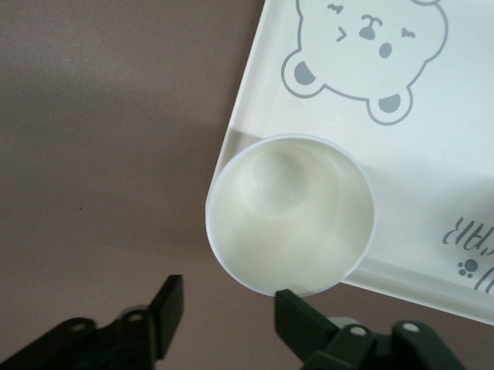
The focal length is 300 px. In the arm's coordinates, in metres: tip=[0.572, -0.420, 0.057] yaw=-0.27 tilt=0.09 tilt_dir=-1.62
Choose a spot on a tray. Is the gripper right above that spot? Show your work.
Tray: pixel (387, 79)
Going straight down, the gripper lands at: (234, 255)
Offset right in the image: about 0.107 m
Offset up in the image: about 0.126 m
Image right, in the arm's axes = (cos(yaw), sin(yaw)) = (cos(-0.27), sin(-0.27)) = (0.964, -0.267)
Image up, in the arm's axes = (-sin(yaw), cos(yaw)) = (0.267, 0.964)
Move = offset right * image right + offset up * image up = 0.107 * (0.964, -0.267) + 0.126 * (0.267, 0.964) = (0.137, 0.093) m
Target = tip + move = (0.572, -0.420) + (0.137, 0.093) = (0.709, -0.327) m
Length of the move = sqrt(0.137^2 + 0.093^2) = 0.166 m
Lined up (within 0.02 m)? 0.166 >= 0.02, so no
